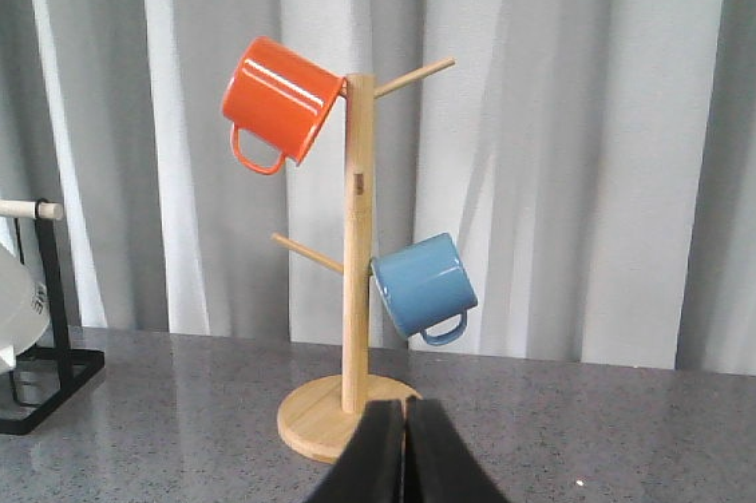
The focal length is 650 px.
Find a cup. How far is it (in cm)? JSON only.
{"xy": [422, 280], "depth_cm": 49.7}
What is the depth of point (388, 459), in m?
0.091
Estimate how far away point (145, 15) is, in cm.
63.8
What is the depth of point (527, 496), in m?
0.481
